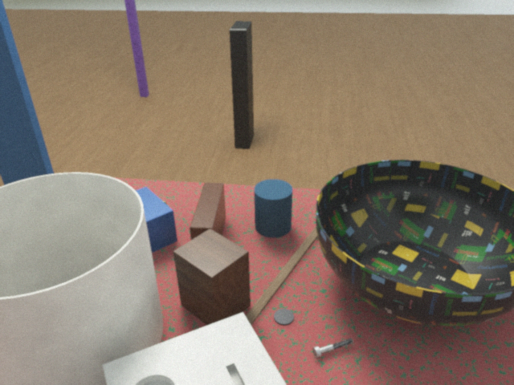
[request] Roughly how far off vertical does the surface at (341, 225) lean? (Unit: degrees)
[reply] 39
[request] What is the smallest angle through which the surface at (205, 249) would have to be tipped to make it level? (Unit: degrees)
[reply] 0
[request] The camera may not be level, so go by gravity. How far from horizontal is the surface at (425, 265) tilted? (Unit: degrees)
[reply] 0
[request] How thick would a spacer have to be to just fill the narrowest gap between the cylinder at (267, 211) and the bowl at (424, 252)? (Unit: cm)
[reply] 4
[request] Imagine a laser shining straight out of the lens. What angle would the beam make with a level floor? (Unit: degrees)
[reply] 33
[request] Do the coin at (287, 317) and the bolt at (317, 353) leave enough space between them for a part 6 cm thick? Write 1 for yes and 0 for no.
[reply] 0
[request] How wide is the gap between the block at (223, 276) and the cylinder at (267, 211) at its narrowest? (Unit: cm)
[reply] 9
